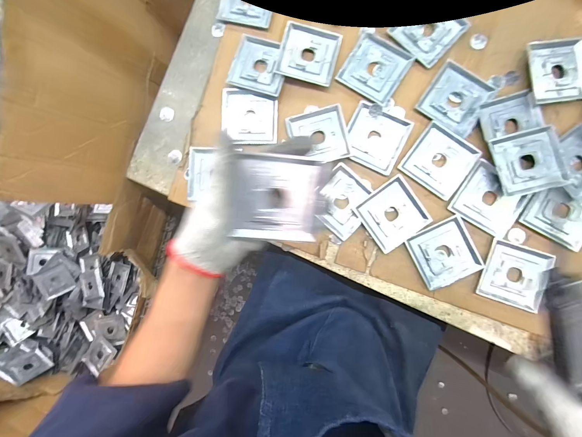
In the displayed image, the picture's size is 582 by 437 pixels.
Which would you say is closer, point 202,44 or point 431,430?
point 202,44

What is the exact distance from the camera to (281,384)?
29.0 cm

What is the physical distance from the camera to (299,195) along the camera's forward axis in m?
0.28

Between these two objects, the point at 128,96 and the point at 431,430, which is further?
the point at 431,430

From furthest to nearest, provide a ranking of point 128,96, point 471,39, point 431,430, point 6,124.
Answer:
point 431,430 → point 128,96 → point 471,39 → point 6,124

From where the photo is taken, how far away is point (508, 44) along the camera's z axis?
41.9cm

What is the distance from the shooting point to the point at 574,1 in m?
0.41

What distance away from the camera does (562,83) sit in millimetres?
403

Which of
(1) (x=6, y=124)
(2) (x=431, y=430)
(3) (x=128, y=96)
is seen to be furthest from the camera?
(2) (x=431, y=430)

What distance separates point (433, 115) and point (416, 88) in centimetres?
5.0

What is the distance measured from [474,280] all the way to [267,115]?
0.42 meters

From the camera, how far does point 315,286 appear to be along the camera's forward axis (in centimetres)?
50.5

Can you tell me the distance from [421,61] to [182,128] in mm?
408

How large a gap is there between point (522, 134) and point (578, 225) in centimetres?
15.9

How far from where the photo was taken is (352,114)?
43.2 cm

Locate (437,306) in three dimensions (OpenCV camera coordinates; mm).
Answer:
(230, 138, 422)

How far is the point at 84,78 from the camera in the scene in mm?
457

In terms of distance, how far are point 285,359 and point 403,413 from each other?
0.21m

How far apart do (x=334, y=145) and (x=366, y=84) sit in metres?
0.11

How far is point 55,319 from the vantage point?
0.86 meters

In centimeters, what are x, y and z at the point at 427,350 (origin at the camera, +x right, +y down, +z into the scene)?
(23.3, 22.5, 46.0)

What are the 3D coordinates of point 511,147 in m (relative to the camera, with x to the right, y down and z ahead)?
(0.329, -0.106, 0.401)

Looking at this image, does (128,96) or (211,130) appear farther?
(128,96)
